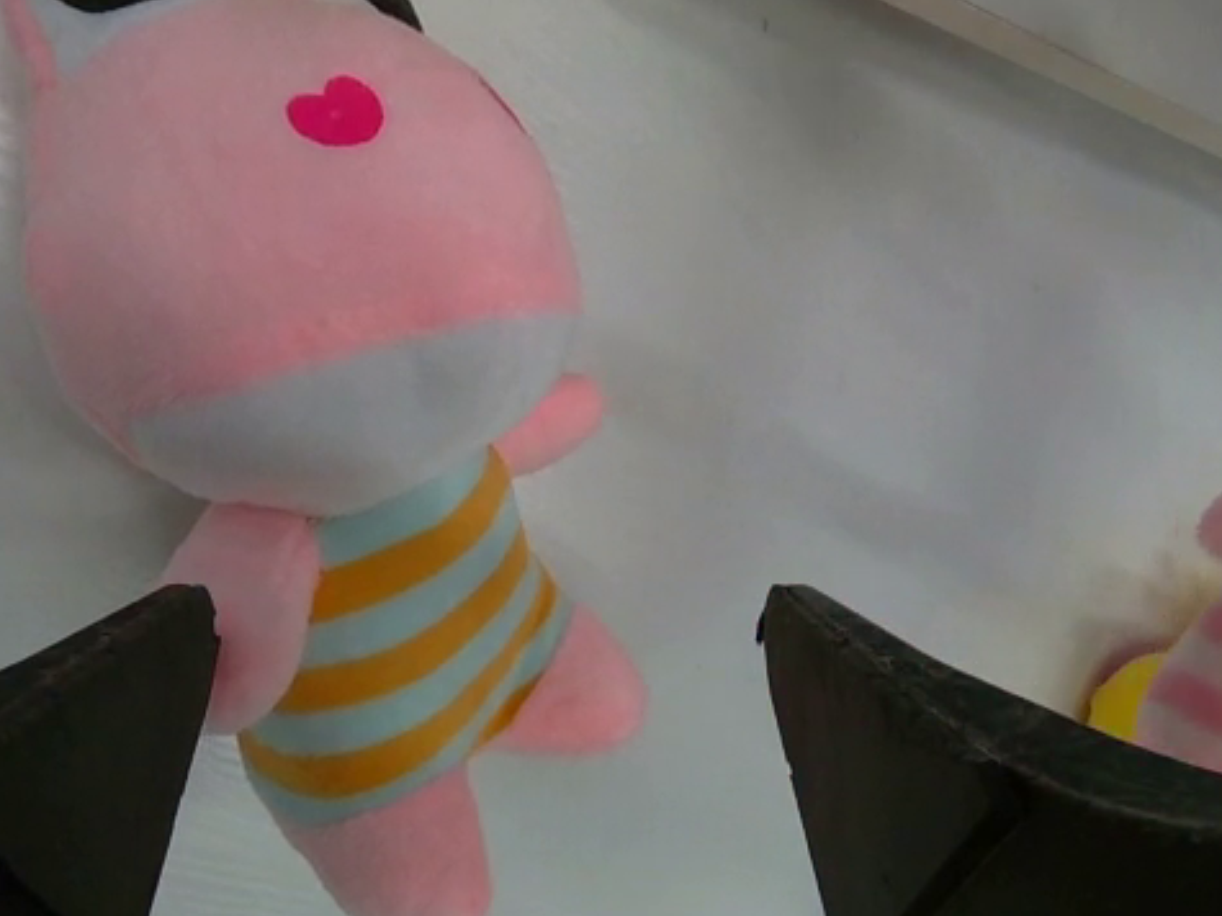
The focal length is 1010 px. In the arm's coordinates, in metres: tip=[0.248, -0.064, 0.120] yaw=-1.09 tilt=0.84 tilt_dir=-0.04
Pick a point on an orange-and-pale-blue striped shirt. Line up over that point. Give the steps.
Orange-and-pale-blue striped shirt: pixel (436, 621)
Going straight down, the gripper lands at: (381, 542)
Error right in the picture ≈ 0.011 m
Error up in the picture ≈ -0.017 m
Picture right, in the arm's axes = (cos(yaw), sin(yaw)) = (cos(-1.09), sin(-1.09)) = (0.462, -0.887)
Picture up, in the arm's axes = (-sin(yaw), cos(yaw)) = (0.887, 0.462)
Move = error right · picture right + error up · picture up = 0.011 · (0.462, -0.887) + (-0.017) · (0.887, 0.462) = (-0.010, -0.018) m
Target = tip + move = (0.248, -0.064) + (-0.010, -0.018) = (0.238, -0.082) m
Distance to move = √((-0.010)² + (-0.018)²) = 0.021 m
Lined up before moving (within 0.02 m)? 0.021 ≥ 0.02, so no
